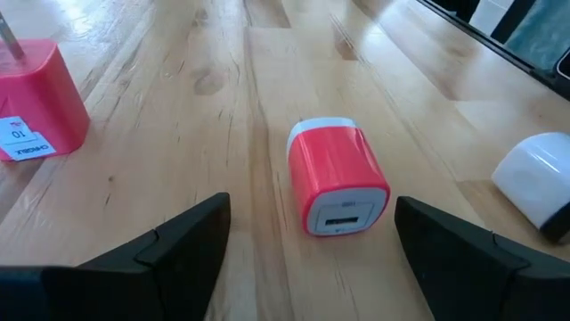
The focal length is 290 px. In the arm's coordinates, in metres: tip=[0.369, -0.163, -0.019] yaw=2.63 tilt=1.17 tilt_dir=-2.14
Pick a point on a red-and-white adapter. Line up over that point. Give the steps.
Red-and-white adapter: pixel (337, 178)
Where the gripper would land: (313, 213)
Offset right in the image ≈ 0.001 m
Offset up in the image ≈ -0.008 m, ignoring height (the point only appears above the landing spot because of the viewpoint)
Image right, in the arm's axes = (cos(yaw), sin(yaw)) = (cos(2.63), sin(2.63)) = (-0.872, 0.490)
Image up, in the arm's axes = (-sin(yaw), cos(yaw)) = (-0.490, -0.872)
Move = offset right × image right + offset up × image up = 0.001 × (-0.872, 0.490) + (-0.008) × (-0.490, -0.872) = (0.003, 0.007) m
Goal = tip + move = (0.369, -0.163) + (0.003, 0.007) = (0.372, -0.156) m
Distance to move = √(0.003² + 0.007²) = 0.008 m
Lined up to begin with (within 0.02 m)? 0.008 < 0.02, so yes
